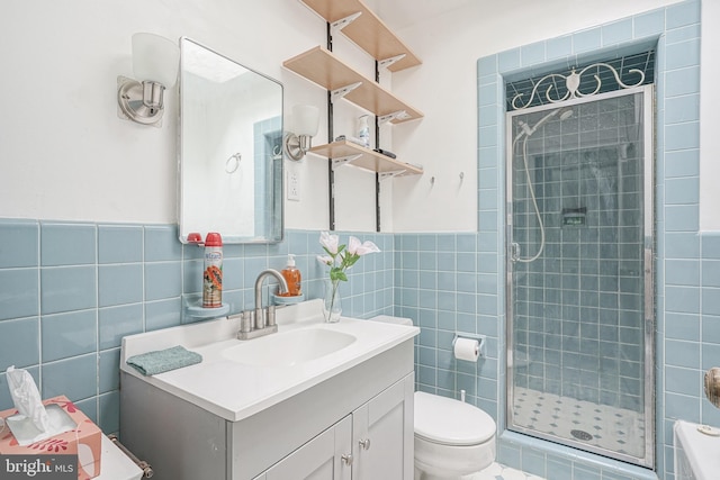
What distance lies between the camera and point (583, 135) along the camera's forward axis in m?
1.80

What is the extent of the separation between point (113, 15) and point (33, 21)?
19cm

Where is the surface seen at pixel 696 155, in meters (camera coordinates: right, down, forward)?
(1.37, -0.34, 1.45)

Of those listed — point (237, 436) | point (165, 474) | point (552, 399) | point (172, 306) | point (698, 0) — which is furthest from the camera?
point (552, 399)

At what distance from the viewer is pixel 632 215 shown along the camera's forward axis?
5.51 ft

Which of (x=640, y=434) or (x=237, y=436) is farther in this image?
(x=640, y=434)

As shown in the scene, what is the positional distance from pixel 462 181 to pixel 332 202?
0.76 meters

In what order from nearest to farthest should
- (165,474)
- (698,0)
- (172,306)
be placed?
(165,474) < (172,306) < (698,0)

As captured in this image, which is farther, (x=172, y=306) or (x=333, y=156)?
(x=333, y=156)

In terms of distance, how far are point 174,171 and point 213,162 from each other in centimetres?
13

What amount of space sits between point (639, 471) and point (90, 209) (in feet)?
7.63

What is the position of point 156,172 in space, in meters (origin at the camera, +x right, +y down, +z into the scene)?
(-0.61, -0.20, 1.07)

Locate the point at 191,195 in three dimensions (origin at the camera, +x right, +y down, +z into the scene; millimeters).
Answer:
(-532, -142, 1131)

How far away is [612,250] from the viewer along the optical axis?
1735mm

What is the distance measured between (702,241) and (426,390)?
4.83ft

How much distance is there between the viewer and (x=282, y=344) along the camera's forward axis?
1.26 metres

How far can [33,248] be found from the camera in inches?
32.3

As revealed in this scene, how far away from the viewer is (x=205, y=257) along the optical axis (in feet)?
3.62

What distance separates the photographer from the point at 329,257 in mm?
1572

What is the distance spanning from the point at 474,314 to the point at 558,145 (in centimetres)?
99

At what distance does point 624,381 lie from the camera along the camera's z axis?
1712 millimetres

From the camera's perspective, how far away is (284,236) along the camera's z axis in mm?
1447

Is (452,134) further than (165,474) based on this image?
Yes
